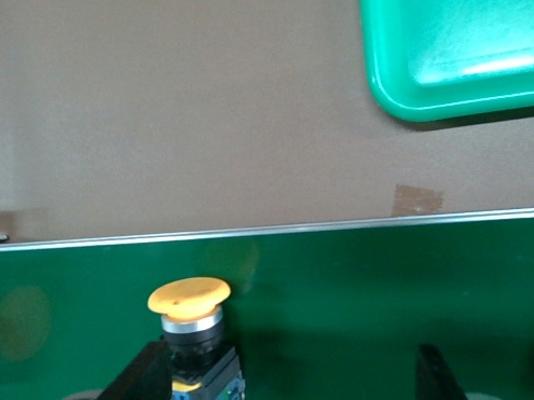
| offset from gripper axis to the green tray at (477, 28) | right 10 cm / up 15 cm |
| the yellow button at (187, 299) depth along approach from the fingertips | 3 cm |
| left/right shift for the yellow button at (187, 299) | left 5 cm |
| the yellow button at (187, 299) vertical misalignment, end effector frame | up 1 cm |
| forward distance from the gripper tips along the gripper's axis to the green tray at (477, 28) | 9 cm |
